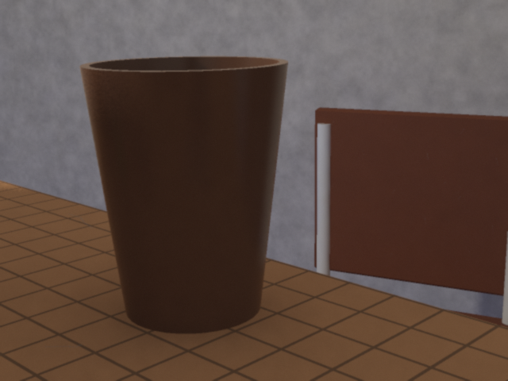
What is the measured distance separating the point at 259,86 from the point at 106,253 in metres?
0.136

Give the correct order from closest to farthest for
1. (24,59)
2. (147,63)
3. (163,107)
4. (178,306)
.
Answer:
1. (163,107)
2. (178,306)
3. (147,63)
4. (24,59)

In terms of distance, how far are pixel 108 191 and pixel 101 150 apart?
14mm

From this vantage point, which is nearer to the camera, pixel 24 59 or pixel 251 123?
pixel 251 123

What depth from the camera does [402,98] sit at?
2.198 m

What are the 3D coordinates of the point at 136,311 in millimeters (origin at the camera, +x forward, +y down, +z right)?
(262, 41, -40)

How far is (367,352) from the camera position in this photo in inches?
9.50

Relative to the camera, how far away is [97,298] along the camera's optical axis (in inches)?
11.40

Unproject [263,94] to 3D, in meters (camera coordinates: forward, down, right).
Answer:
(0.241, -0.030, 0.003)

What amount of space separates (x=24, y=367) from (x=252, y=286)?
7.7 centimetres

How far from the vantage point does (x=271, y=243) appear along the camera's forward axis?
2.494 metres

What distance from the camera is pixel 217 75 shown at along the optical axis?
9.02 inches

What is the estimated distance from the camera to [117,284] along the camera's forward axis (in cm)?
30.3

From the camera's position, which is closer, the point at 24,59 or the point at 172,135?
the point at 172,135

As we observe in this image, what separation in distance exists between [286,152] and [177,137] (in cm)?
217.2

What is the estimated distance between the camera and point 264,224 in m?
0.262

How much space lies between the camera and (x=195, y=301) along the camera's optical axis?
9.95 inches

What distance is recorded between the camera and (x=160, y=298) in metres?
0.254

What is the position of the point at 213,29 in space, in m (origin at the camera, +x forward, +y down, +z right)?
(2.423, -0.501, -0.128)

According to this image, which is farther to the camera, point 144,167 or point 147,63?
point 147,63

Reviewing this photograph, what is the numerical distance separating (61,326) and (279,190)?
2181mm

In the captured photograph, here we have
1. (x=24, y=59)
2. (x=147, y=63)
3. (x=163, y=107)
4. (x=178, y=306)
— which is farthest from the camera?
(x=24, y=59)
